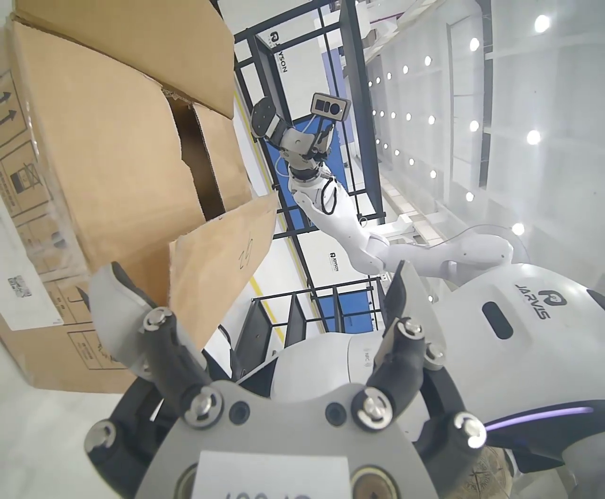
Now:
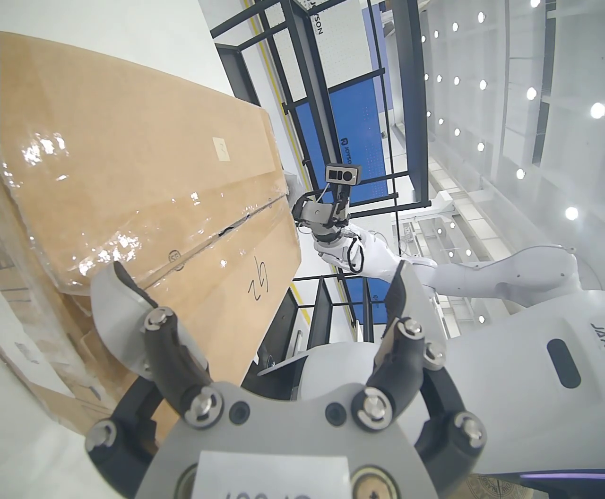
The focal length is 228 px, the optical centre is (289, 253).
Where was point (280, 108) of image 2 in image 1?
[250, 137]
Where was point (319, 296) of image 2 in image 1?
[292, 313]
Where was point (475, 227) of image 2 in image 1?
[434, 246]
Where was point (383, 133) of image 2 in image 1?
[345, 163]
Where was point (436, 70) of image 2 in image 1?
[390, 108]
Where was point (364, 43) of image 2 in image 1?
[325, 82]
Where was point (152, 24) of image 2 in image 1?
hidden
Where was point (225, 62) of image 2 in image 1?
hidden
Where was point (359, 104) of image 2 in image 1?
hidden
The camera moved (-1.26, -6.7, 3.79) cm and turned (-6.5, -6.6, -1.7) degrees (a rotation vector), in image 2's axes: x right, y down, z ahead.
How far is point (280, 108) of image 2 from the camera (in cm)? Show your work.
In image 1: (250, 137)
Lens distortion: small
Without the rotation = (250, 137) rotated by (6.5, 6.6, 1.7) degrees = (279, 103)
Disparity in y = 103 − 108 = -5 px, too small to triangulate
Depth ≈ 265.8 cm
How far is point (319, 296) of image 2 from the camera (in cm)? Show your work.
In image 1: (292, 313)
Lens distortion: small
Without the rotation = (292, 313) rotated by (6.5, 6.6, 1.7) degrees = (317, 287)
Disparity in y = 287 − 296 = -9 px, too small to triangulate
Depth ≈ 168.6 cm
